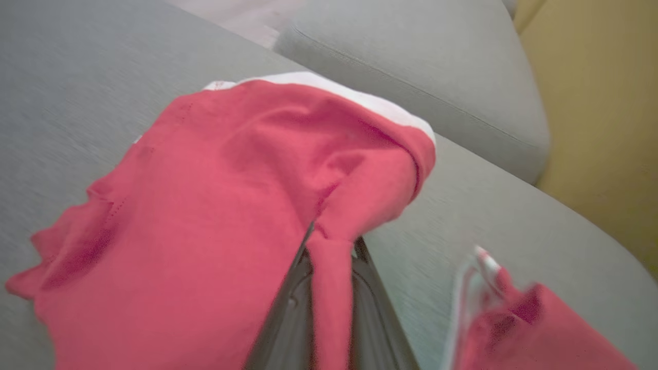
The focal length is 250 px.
What's the range from the camera to the spot at pixel 327,146?

In this image, the depth of the spot at pixel 327,146 is roughly 117 millimetres.

Camera distance of the spot at pixel 465,160?

The camera sees the spot at pixel 465,160 at a depth of 301 millimetres.

How far off is the spot at pixel 393,253 from the spot at pixel 465,160?

distance from the spot at pixel 465,160 to the spot at pixel 393,253 is roughly 191 millimetres

Does the gap between the lens and the spot at pixel 393,253 exceed 430 millimetres? (yes/no)

no

